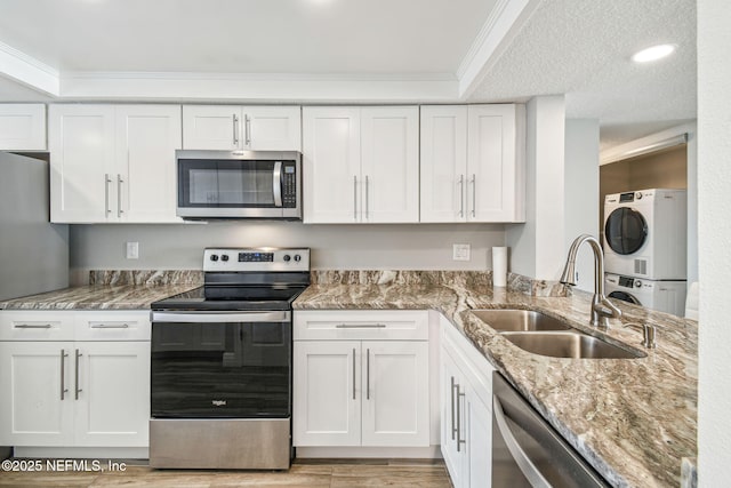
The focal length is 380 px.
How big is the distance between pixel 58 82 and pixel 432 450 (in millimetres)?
3118

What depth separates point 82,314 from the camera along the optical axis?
6.81 ft

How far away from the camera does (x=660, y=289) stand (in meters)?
3.28

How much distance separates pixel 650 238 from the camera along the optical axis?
3.35 metres

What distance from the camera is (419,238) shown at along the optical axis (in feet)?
9.07

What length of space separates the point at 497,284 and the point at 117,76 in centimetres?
279

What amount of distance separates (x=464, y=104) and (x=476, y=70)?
1.34 feet

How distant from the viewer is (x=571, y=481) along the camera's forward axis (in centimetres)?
74

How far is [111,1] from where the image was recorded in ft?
5.32

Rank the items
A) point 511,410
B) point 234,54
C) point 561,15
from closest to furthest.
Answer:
point 511,410 → point 561,15 → point 234,54

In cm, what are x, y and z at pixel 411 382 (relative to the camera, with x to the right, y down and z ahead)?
(26, 77, 210)

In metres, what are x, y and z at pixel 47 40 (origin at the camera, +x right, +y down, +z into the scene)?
(-1.64, -1.05, 1.94)

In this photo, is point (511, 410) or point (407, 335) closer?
point (511, 410)

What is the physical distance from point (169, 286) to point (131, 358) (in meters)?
0.70

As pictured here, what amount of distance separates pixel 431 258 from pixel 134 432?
2104 millimetres

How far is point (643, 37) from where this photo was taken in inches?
64.7

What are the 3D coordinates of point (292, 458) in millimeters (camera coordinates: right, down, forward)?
(-410, 1215, 2135)

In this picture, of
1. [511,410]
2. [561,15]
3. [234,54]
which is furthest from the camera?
[234,54]

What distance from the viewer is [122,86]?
2311mm

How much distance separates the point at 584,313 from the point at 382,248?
138 cm

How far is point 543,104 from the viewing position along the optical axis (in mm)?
2289

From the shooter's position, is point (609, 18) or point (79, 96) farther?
point (79, 96)

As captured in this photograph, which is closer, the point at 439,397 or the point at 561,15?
the point at 561,15
